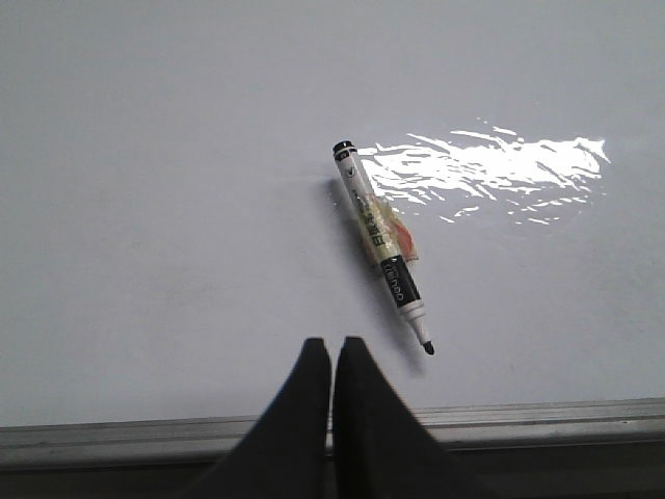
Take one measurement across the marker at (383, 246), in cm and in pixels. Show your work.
Actual span ~ 13.2 cm
Endpoints: (340, 143), (428, 353)
Span in the image = sqrt((428 - 340)**2 + (353 - 143)**2) = 228 px
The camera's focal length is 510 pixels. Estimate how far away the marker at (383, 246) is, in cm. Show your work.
Distance = focal length * actual span / span in the image = 510 * 13.2 / 228 = 29.5 cm
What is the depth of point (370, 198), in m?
0.30
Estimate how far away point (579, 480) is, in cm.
30.0
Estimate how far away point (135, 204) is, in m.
0.32
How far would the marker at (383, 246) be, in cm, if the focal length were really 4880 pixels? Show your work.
Distance = focal length * actual span / span in the image = 4880 * 13.2 / 228 = 282.5 cm
